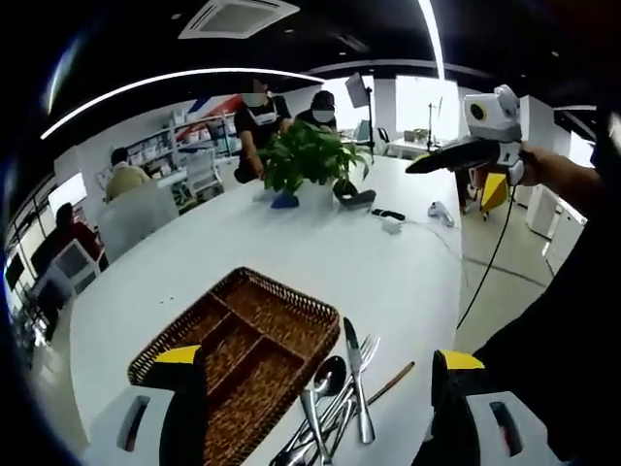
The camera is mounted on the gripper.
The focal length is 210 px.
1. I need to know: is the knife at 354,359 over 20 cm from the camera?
Yes.
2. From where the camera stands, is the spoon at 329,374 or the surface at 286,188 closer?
The spoon at 329,374.
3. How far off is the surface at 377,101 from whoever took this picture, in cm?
402.2 cm.
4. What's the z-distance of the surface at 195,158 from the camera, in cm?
204.6 cm.
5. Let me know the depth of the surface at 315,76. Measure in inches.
158.6 in.
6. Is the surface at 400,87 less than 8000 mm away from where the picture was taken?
Yes.
